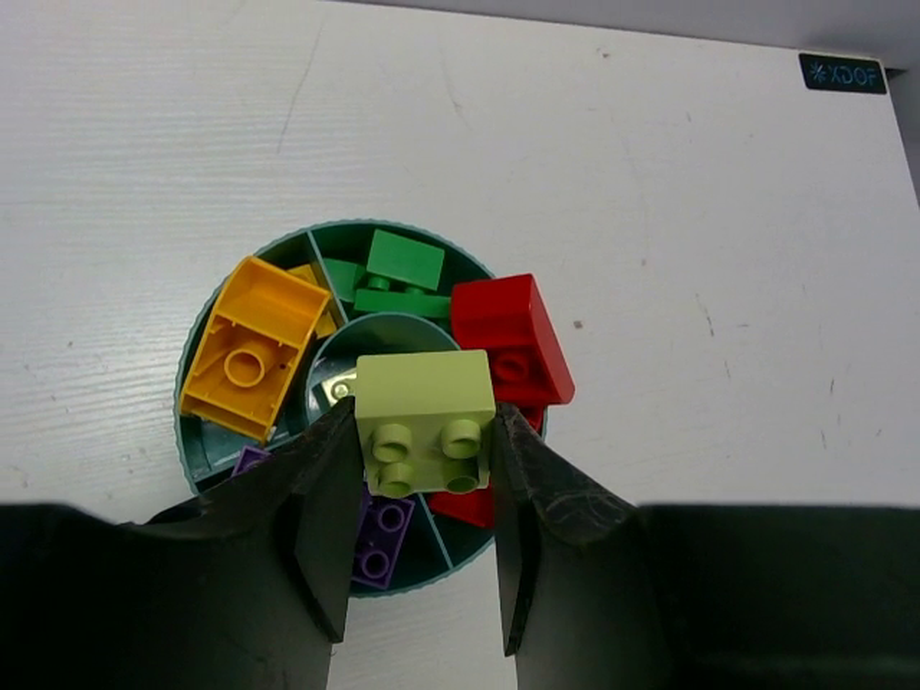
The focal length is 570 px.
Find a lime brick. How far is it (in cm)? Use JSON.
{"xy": [426, 391], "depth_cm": 13.5}
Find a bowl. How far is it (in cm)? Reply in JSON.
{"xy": [216, 444], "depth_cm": 21.9}
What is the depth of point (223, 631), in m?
0.06
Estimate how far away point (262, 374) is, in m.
0.19
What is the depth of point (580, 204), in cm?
38.5
